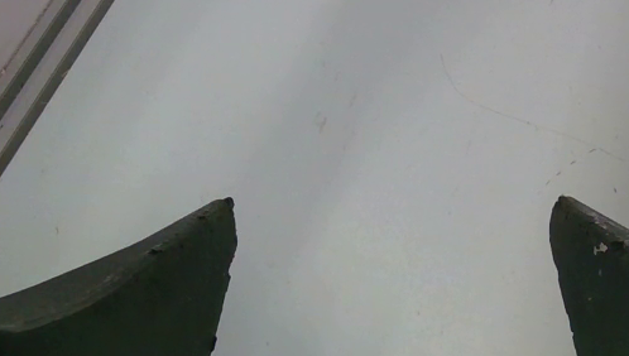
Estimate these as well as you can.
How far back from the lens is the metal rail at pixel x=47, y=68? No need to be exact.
42 cm

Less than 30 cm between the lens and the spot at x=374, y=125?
No

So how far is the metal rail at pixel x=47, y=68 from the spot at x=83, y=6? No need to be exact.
5 cm

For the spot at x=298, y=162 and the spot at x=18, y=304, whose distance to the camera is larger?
The spot at x=298, y=162

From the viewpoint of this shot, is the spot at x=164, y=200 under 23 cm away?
No

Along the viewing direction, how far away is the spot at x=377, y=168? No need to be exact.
38 cm

